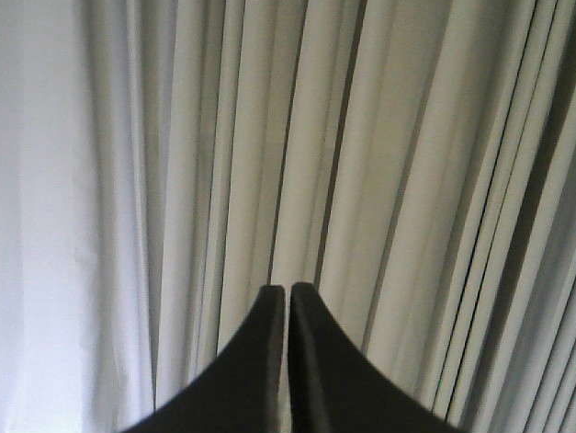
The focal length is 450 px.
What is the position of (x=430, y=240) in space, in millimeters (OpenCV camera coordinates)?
(305, 51, 979)

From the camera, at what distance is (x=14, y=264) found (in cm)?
89.8

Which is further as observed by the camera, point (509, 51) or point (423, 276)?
point (423, 276)

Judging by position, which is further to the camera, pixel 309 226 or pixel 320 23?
pixel 309 226

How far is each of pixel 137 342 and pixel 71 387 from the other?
0.518 feet

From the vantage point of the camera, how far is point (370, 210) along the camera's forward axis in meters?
0.966

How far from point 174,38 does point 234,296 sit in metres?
0.538

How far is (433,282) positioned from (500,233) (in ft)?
0.588

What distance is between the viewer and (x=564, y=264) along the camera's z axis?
939mm

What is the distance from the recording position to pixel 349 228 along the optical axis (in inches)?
37.39

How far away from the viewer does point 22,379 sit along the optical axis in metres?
0.945

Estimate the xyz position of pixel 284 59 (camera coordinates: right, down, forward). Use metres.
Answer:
(-0.007, -0.302, 0.867)

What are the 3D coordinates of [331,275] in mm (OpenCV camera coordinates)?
(93, 126, 982)

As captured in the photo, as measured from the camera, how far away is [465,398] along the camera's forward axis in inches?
41.22

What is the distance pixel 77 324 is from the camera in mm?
914

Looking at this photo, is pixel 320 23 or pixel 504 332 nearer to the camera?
pixel 320 23

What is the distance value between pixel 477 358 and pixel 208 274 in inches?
24.10

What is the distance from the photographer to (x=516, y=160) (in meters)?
0.873

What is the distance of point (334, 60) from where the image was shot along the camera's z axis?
33.01 inches

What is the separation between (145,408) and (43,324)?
34.4 centimetres

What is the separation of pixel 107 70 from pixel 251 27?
0.282 metres
